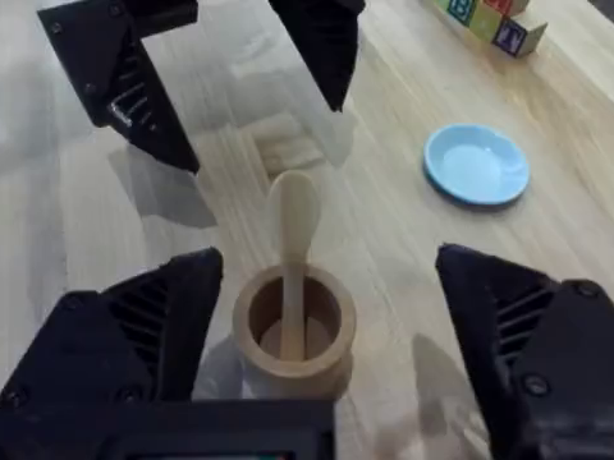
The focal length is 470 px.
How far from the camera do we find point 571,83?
419 millimetres

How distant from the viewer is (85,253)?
30.0 cm

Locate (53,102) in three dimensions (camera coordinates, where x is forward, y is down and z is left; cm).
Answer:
(37.1, -9.9, 19.7)

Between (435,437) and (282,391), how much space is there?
0.295ft

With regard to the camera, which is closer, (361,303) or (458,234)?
(361,303)

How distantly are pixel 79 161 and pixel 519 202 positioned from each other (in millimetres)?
320

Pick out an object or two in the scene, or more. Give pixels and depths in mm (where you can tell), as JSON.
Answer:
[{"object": "spoon", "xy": [293, 261]}, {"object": "wooden cup", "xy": [255, 350], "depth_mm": 212}]

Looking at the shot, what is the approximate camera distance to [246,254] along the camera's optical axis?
0.997 ft

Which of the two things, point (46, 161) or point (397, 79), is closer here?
point (46, 161)

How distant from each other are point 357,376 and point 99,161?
234 millimetres

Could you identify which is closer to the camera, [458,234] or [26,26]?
[458,234]

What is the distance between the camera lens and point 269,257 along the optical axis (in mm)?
303

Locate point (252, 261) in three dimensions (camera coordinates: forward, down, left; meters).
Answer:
(0.302, 0.020, 0.035)

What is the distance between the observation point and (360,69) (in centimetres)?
41.3

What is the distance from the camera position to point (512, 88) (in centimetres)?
41.0

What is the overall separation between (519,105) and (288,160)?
21.2cm

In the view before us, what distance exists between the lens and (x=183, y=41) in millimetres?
422

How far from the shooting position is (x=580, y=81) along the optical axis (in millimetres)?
422
